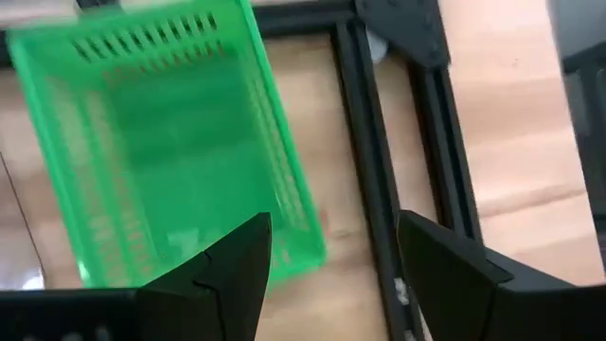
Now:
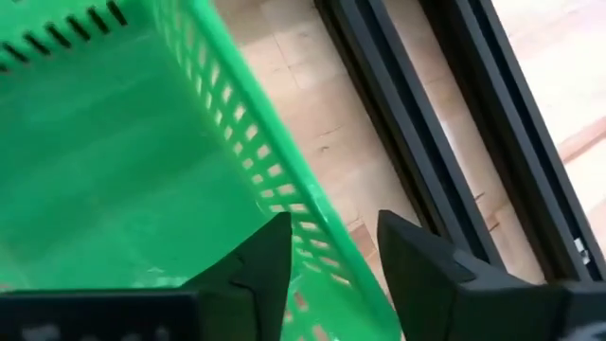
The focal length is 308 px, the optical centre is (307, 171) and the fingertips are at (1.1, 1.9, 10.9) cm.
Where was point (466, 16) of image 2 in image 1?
[430, 94]
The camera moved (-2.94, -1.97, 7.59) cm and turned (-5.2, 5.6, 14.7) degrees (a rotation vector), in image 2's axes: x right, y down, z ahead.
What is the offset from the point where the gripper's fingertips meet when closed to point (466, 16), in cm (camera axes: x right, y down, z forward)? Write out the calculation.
Same point in image 1: (430, 94)
Lens distortion: small
With the camera's turn undone = (430, 94) rotated by (5.2, -5.6, -14.7) degrees = (373, 41)
Disparity in x = 373 − 466 = -93 px
Pixels from centre = 373 − 307 = 66 px
Depth = (focal length × move right − pixels from centre × move ahead) / disparity = (308 × (-2.94) − 66 × 7.59) / (-93) = (-905.52 − 500.94) / (-93) = -1406.46 / (-93) = 15.1 cm
Right of the camera ≈ 7.8 cm
Down from the camera ≈ -7.7 cm
Offset = (right, down, depth) − fingertips = (7.8, -7.7, 15.1) − (1.1, 1.9, 10.9) = (6.7, -9.6, 4.2) cm
Would closing now pinch that exact spot? no
